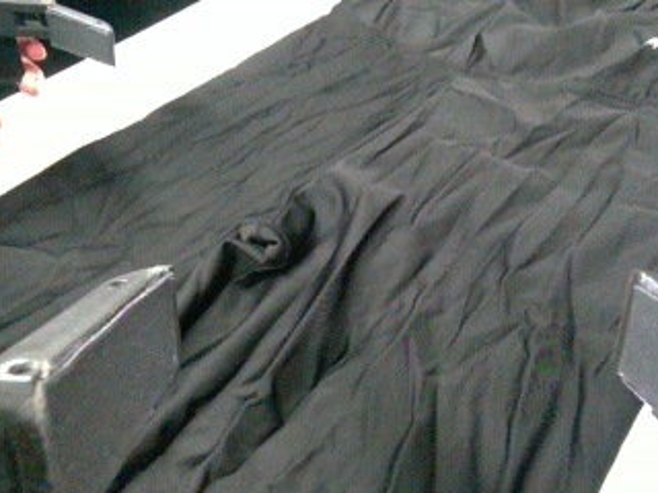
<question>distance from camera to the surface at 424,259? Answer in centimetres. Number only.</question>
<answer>19.4</answer>
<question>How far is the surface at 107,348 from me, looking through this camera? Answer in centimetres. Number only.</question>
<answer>6.6</answer>
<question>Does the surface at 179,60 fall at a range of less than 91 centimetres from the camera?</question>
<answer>Yes</answer>
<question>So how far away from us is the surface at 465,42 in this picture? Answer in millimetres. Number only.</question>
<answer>298</answer>
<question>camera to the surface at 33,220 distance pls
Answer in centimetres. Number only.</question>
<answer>30.2</answer>
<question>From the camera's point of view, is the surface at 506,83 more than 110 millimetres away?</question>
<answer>Yes</answer>
